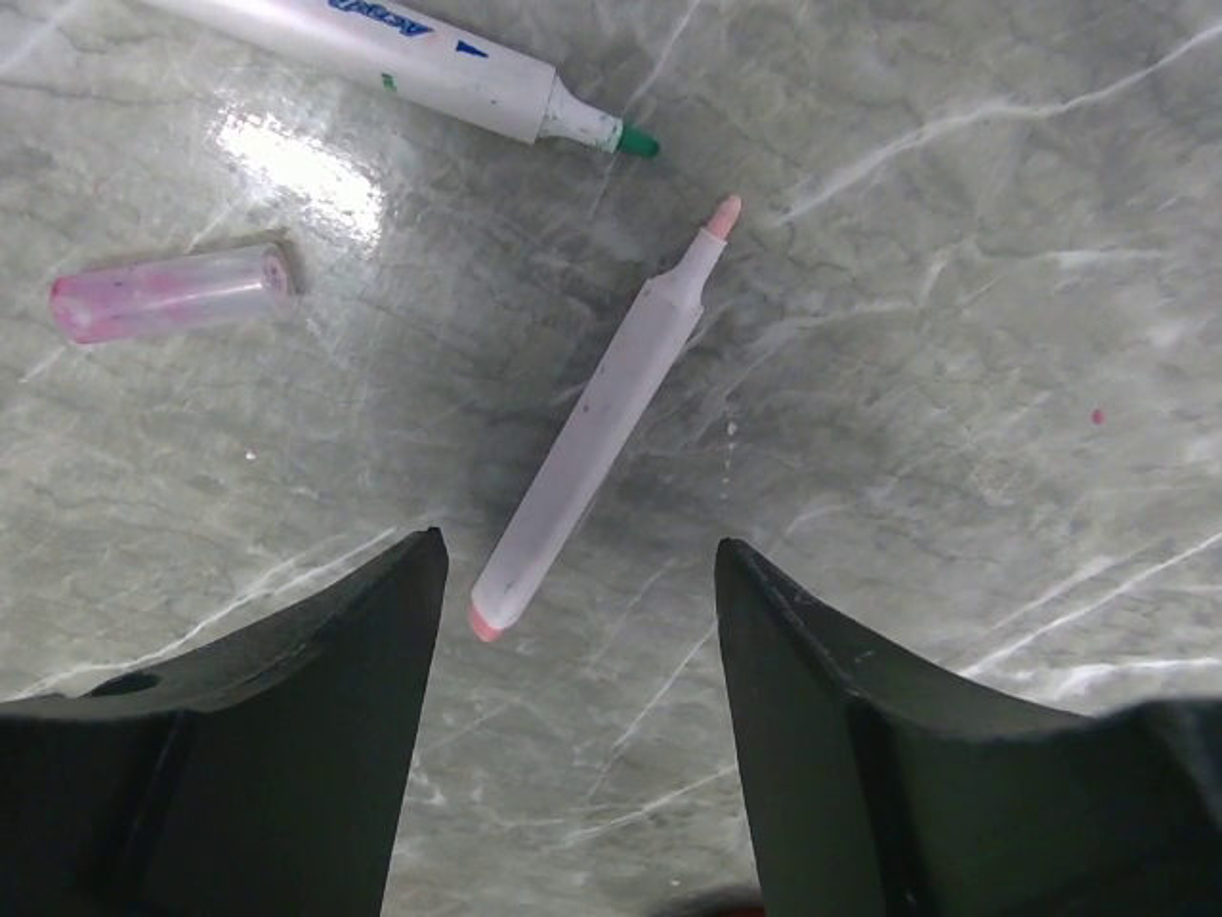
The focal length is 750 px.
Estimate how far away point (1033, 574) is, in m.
0.19
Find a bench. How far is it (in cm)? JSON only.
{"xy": [955, 384], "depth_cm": 16.3}
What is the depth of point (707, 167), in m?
0.14
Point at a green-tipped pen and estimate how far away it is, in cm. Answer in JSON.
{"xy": [440, 69], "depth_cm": 12.0}
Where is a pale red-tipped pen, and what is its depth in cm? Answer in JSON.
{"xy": [594, 421], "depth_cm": 16.1}
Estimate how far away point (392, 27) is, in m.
0.12
